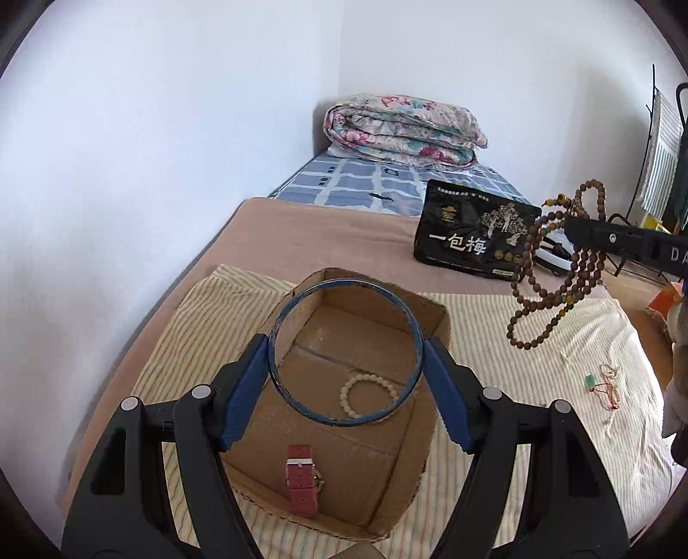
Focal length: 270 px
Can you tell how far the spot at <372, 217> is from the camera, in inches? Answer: 23.7 in
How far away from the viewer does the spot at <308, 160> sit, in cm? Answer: 108.5 cm
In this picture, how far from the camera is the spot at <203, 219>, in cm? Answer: 45.0 cm
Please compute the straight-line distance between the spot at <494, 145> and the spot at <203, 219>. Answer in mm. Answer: 1709 mm
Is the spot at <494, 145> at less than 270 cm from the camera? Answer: yes
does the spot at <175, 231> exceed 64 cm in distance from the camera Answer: no
